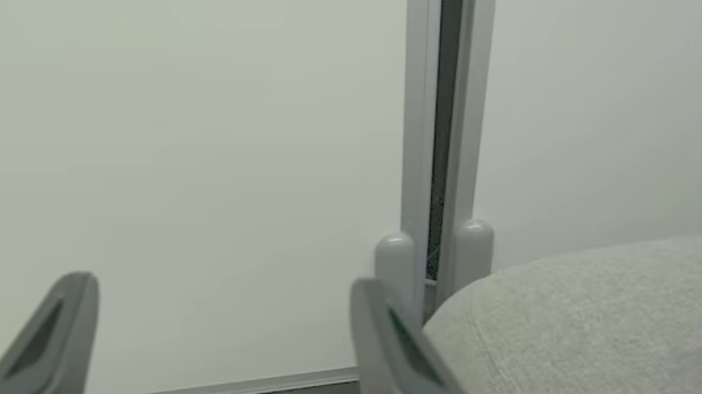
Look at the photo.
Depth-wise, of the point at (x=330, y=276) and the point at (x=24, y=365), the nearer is the point at (x=24, y=365).
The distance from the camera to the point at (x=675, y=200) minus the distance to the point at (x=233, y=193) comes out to 134 mm.
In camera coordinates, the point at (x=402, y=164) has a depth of 631 mm.
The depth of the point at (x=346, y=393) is 794 mm.
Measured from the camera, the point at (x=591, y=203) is 707 mm away.
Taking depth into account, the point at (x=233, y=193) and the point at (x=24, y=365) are 521 mm apart.
